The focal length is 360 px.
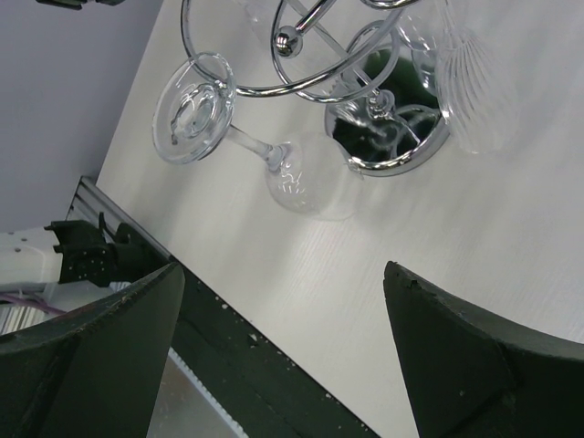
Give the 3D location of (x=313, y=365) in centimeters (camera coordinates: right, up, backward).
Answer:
(2.5, -16.5, -41.1)

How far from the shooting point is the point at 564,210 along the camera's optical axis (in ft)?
0.982

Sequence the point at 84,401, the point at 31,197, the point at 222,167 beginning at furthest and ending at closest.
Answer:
the point at 31,197, the point at 222,167, the point at 84,401

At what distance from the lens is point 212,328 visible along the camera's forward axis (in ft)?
1.645

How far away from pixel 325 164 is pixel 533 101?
20.6cm

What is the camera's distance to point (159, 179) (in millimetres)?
621

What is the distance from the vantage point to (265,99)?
50.4 centimetres

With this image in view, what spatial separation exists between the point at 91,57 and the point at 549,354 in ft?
2.753

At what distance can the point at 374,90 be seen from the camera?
363 mm

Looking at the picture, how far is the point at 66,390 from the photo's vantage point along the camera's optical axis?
0.228 feet

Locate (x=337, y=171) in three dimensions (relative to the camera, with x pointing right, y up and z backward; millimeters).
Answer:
(37, 42, -292)

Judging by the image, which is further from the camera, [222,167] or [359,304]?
[222,167]

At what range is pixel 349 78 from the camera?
0.412 metres

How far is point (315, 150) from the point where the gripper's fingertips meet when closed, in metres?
0.157

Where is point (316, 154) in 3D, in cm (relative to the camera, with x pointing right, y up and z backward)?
(1.9, 5.3, -28.3)

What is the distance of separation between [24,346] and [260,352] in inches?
16.18

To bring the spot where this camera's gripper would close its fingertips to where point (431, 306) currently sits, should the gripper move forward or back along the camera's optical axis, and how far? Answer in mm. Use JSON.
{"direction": "back", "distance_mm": 49}

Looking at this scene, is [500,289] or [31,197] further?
[31,197]

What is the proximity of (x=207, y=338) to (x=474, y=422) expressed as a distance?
470 mm

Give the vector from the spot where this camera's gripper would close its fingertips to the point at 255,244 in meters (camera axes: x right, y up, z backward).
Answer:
(-0.044, -0.009, -0.332)

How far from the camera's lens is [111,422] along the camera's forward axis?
88 millimetres

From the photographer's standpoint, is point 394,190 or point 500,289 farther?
point 394,190

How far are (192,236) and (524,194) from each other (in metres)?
0.434

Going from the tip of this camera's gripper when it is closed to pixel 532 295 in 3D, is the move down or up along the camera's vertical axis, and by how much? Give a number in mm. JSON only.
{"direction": "down", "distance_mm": 43}

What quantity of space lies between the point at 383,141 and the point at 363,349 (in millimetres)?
223

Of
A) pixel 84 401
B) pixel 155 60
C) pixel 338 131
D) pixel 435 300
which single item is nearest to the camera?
pixel 84 401

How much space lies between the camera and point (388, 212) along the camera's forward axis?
385 millimetres
